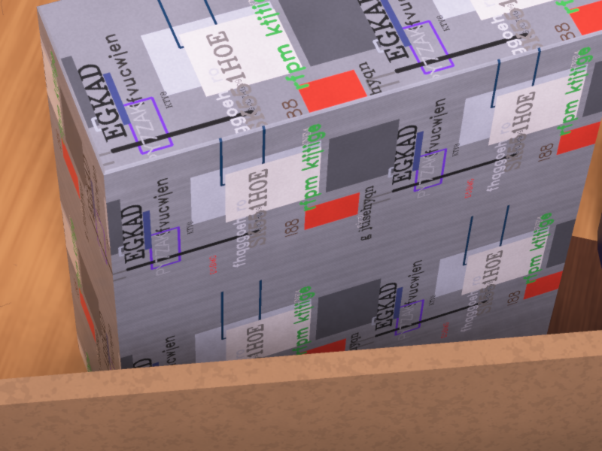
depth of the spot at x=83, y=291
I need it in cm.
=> Roughly 67.3 cm.
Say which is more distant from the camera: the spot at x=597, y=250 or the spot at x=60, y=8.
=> The spot at x=597, y=250 is deeper.
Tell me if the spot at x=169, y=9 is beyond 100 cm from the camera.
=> no
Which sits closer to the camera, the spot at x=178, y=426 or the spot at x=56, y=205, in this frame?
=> That would be the spot at x=178, y=426.
